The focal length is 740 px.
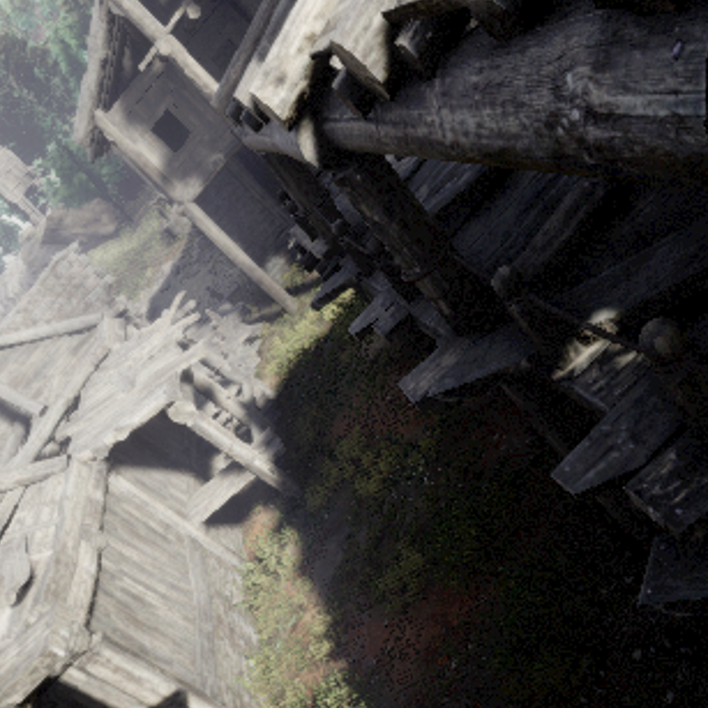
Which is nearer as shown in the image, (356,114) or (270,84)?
(356,114)

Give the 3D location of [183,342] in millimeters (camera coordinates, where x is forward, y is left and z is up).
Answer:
(17658, 4231, 266)

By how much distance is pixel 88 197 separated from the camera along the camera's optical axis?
48.7m

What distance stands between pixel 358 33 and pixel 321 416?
43.0ft

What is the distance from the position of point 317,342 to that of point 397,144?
1503 centimetres

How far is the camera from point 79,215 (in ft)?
187

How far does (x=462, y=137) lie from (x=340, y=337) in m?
15.1

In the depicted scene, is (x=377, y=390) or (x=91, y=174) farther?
(x=91, y=174)

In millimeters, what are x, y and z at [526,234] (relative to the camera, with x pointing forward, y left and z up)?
(6974, -1471, 1042)

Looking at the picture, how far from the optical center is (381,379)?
1533cm

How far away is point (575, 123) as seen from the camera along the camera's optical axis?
8.34 ft

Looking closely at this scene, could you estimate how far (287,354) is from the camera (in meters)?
20.0

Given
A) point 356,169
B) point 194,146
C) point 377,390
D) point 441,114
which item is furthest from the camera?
point 194,146

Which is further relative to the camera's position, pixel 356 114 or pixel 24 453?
pixel 24 453

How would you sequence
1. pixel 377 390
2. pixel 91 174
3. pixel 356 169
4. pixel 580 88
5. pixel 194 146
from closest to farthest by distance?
pixel 580 88, pixel 356 169, pixel 377 390, pixel 194 146, pixel 91 174

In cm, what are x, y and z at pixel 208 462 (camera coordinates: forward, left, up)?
(1893, 388, -287)

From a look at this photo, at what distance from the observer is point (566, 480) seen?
4.70 m

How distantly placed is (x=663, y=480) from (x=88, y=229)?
5921 centimetres

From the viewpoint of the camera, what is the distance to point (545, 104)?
268 cm

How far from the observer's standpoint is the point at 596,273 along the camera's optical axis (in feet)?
19.4

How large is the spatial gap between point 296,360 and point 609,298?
14617 millimetres

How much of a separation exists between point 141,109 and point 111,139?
1146 millimetres

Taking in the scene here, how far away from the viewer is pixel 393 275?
7749 millimetres
